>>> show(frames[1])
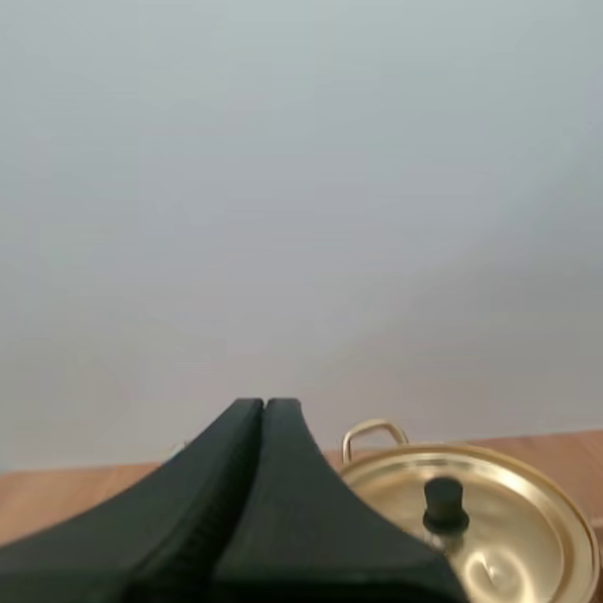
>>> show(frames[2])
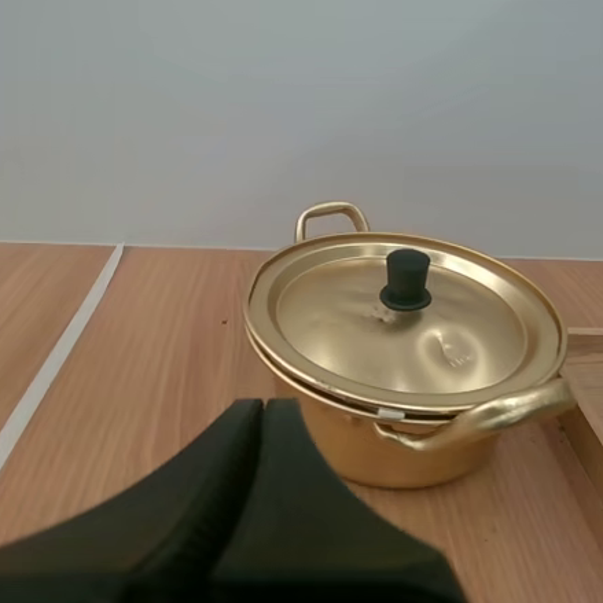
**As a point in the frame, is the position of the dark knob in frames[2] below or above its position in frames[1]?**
above

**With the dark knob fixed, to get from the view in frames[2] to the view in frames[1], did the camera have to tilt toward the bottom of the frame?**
no

